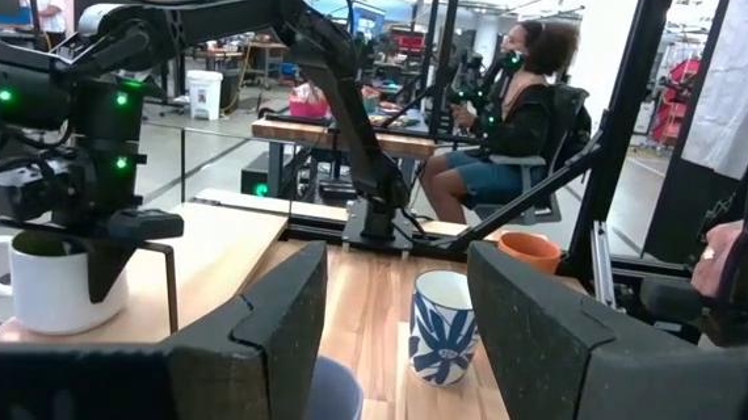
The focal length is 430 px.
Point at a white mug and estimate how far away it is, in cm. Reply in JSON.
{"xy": [54, 310], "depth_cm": 39.8}
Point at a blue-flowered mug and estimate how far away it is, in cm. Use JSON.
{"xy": [442, 322], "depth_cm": 44.2}
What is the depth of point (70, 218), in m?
0.357
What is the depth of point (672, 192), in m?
2.774
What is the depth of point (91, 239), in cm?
34.9
